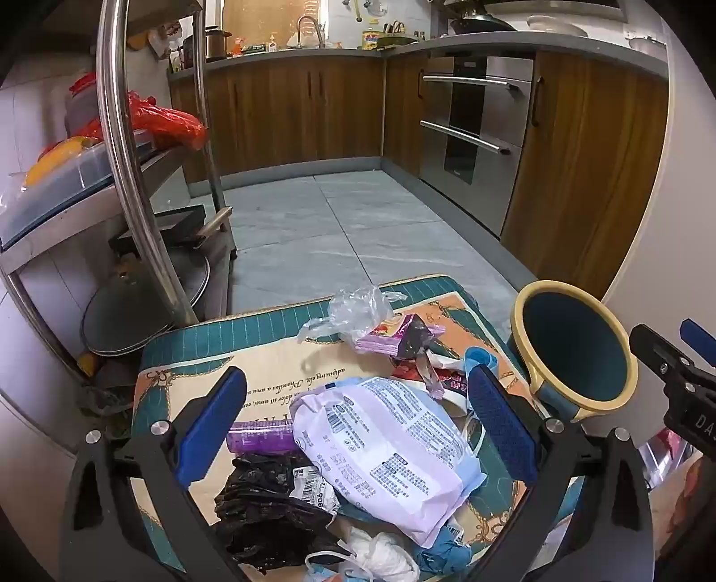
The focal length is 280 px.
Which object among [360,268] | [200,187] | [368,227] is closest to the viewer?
[360,268]

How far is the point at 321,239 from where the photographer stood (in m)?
0.988

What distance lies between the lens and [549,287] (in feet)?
1.290

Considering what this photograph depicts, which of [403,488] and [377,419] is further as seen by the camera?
[377,419]

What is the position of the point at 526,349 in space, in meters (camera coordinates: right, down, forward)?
(0.218, 0.071, 0.296)

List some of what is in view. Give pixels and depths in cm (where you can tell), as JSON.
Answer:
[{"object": "purple tube", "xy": [262, 437], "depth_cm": 22.5}, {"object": "large white printed wrapper", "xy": [385, 452], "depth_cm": 19.6}, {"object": "steel shelf rack", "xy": [134, 178], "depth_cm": 21.3}, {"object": "purple packet", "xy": [394, 340], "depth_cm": 26.7}, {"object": "clear bag", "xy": [354, 314]}, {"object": "grey tiled floor", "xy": [335, 224], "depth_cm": 108.0}]

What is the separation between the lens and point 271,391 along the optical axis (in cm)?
29.7

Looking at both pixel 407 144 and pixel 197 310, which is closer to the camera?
pixel 197 310

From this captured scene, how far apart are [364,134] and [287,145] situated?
456 mm

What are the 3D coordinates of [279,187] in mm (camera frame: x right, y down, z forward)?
(-413, -591, 1415)

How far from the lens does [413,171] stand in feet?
4.158

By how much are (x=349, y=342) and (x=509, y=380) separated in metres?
0.209

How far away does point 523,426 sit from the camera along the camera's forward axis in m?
0.064

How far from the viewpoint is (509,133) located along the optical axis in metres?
0.618

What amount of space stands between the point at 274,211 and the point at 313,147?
554mm

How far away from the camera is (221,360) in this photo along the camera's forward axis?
322 millimetres

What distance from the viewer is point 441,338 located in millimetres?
354

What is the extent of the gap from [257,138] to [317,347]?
1.415 meters
